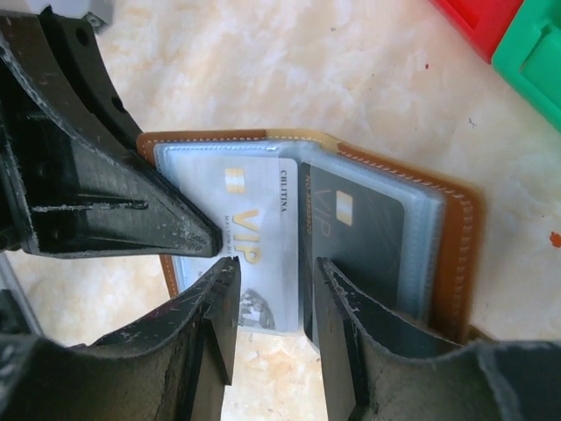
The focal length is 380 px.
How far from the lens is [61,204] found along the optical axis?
16.7 centimetres

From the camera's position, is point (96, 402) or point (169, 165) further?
point (169, 165)

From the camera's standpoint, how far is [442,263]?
0.341ft

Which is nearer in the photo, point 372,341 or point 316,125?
point 372,341

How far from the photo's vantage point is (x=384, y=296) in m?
0.12

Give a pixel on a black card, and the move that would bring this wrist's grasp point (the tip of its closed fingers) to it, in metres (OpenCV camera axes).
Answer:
(360, 228), offset (0.028, -0.016, -0.026)

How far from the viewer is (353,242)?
0.415 ft

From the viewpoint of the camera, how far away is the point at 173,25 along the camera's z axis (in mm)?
408

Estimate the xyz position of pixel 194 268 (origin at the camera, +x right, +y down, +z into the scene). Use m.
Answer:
(-0.042, 0.029, 0.187)

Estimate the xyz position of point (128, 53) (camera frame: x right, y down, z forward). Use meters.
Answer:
(-0.182, -0.188, 0.454)

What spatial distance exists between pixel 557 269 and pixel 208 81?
303 millimetres

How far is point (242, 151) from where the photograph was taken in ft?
0.51

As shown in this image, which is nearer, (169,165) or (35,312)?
(169,165)

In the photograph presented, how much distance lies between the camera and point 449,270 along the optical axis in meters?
0.10

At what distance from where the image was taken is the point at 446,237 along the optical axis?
0.10m

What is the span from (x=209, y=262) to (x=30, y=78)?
0.10 meters

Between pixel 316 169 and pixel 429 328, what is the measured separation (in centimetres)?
6.4

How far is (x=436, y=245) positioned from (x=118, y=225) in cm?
13.8

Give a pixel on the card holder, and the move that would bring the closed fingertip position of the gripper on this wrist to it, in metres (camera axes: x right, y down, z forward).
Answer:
(461, 237), offset (0.049, -0.015, -0.052)
